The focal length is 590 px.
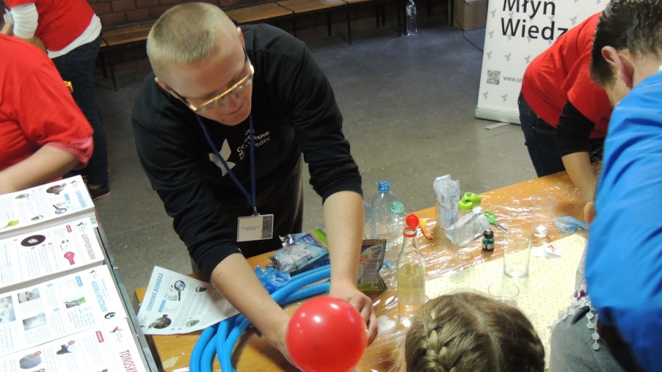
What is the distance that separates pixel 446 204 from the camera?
180 centimetres

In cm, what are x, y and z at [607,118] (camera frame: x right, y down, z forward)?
(87, -21, 188)

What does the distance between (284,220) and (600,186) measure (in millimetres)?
1479

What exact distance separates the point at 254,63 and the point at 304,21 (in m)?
5.05

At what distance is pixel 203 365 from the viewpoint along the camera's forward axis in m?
1.40

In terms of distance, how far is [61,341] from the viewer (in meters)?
1.11

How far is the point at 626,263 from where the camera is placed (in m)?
0.66

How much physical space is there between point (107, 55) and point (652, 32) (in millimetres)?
5296

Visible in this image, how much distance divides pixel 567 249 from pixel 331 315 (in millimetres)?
955

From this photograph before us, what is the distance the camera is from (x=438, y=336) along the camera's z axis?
98cm

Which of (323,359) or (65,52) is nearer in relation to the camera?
(323,359)

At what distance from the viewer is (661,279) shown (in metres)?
0.62

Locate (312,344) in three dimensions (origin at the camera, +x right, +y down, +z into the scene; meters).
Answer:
(-0.03, 0.28, 1.07)

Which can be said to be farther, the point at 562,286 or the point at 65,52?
the point at 65,52

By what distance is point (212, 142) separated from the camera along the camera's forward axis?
1.65 metres

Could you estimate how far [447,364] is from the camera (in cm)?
96

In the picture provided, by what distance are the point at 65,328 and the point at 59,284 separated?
0.16 meters

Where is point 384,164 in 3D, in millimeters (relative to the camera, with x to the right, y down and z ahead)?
(355, -144, 3945)

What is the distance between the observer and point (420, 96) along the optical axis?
4918 millimetres

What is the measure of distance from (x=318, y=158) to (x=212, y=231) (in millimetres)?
348

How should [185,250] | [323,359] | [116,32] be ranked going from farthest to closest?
[116,32], [185,250], [323,359]

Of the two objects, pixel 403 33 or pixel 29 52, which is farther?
pixel 403 33

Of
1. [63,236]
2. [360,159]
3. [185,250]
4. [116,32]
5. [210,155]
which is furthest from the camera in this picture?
[116,32]
